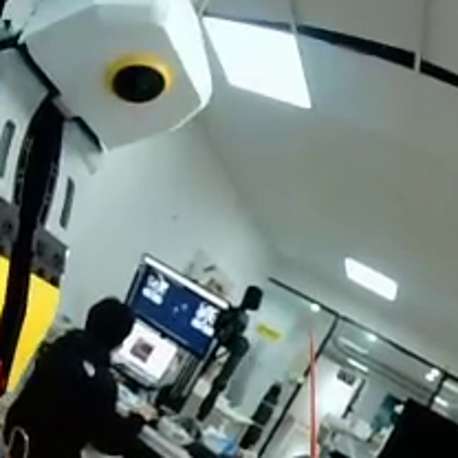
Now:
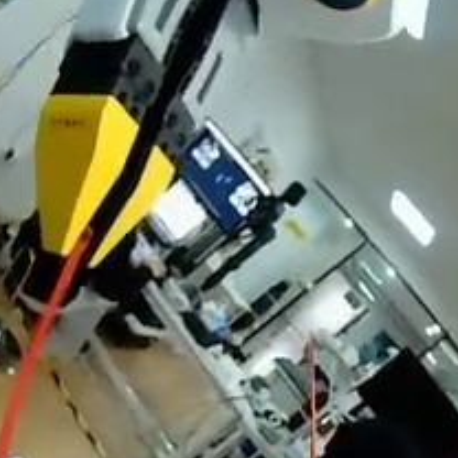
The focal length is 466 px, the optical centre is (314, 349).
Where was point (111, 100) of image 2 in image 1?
out of view
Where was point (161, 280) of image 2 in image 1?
[155, 422]
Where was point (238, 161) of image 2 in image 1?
[188, 286]
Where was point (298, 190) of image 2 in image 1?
[255, 293]
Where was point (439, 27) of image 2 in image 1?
[322, 89]
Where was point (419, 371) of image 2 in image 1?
[433, 417]
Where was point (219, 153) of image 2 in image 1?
[167, 284]
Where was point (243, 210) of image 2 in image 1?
[209, 330]
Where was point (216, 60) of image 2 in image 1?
[68, 186]
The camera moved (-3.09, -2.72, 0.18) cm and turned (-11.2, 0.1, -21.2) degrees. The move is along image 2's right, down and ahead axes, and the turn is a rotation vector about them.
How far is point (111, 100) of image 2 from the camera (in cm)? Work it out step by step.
Match in image 1: out of view, so can't triangulate
Estimated depth ≈ 10.8 cm
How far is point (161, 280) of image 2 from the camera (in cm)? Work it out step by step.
Match in image 1: (155, 422)
Lens distortion: too large to triangulate
Estimated depth ≈ 206.0 cm
